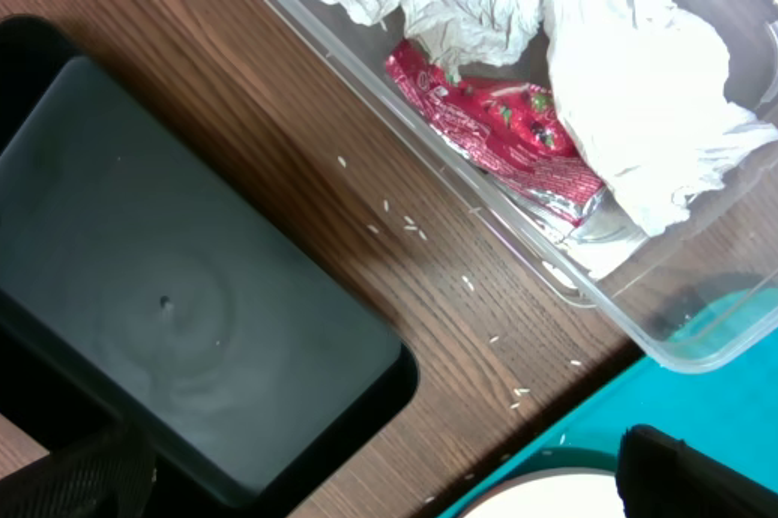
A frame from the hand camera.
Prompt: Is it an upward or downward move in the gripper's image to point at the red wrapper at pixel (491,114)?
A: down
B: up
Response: B

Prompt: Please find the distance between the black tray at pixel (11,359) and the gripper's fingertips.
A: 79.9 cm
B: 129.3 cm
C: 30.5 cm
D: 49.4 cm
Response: C

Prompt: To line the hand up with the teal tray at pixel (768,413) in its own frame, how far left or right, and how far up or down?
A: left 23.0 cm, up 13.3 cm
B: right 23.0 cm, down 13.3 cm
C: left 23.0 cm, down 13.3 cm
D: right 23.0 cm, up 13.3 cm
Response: B

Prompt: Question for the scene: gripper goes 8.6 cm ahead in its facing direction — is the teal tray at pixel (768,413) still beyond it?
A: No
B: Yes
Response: B

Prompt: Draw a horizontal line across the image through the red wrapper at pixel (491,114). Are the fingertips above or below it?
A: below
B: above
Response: A

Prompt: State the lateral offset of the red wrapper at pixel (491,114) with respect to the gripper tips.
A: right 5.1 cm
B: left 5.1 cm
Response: A

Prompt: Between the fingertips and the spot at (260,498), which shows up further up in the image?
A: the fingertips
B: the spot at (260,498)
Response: A

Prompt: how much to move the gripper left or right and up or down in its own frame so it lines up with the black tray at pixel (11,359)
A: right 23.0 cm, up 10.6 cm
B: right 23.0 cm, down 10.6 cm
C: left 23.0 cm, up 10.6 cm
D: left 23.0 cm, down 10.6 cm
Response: D

